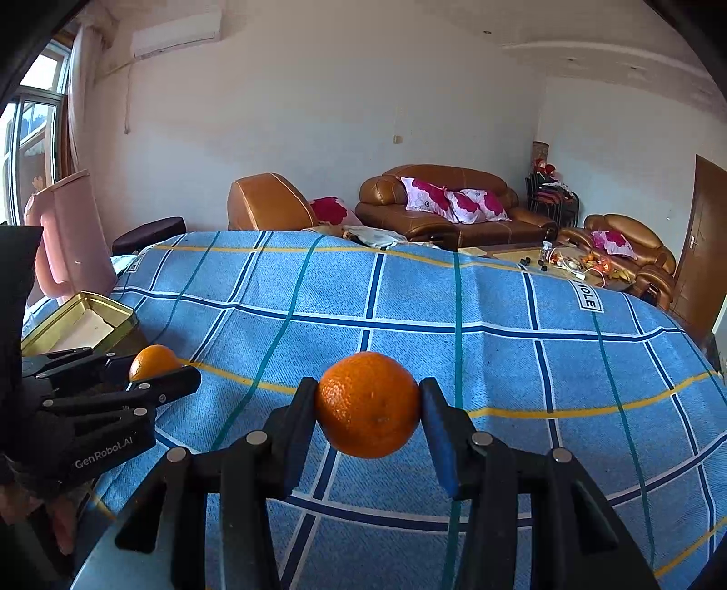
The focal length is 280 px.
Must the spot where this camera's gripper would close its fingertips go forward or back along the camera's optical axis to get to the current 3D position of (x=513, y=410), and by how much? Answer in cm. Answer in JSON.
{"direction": "forward", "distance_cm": 5.1}

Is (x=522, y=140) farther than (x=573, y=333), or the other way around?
(x=522, y=140)

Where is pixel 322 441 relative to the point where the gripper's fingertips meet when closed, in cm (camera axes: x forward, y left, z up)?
(3.7, 3.0, -4.7)

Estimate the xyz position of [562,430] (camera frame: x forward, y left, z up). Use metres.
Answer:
(0.160, -0.149, -0.089)

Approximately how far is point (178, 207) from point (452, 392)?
253.3cm

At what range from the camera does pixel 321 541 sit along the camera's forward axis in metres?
0.11

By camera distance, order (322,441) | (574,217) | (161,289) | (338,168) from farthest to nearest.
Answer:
(574,217) → (338,168) → (161,289) → (322,441)

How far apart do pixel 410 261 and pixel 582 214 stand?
13.458ft

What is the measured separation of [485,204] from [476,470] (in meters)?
2.85

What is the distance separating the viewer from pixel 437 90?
2.23 m

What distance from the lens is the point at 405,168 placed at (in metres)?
2.42

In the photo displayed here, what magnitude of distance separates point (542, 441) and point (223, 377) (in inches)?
9.98

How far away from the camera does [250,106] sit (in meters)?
1.70

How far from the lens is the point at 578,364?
193 millimetres

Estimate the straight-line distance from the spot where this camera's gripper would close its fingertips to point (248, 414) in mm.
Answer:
107

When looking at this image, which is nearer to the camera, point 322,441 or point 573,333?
point 322,441

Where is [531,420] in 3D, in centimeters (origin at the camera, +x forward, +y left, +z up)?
(17.1, -12.4, -8.1)

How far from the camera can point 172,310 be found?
274 millimetres

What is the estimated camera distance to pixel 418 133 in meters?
2.43

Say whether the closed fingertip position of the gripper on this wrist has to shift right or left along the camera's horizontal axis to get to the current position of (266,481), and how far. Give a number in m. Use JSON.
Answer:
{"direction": "left", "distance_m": 0.027}

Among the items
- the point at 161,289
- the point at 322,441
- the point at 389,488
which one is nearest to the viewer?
the point at 389,488

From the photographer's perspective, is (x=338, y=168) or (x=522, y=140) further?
(x=522, y=140)

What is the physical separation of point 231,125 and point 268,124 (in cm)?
32.5

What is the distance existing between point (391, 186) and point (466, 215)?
70.6 centimetres

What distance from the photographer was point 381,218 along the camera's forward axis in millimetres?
2142

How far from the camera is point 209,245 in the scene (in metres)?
0.33

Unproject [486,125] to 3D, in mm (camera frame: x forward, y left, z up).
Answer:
(2661, -1494, 2322)
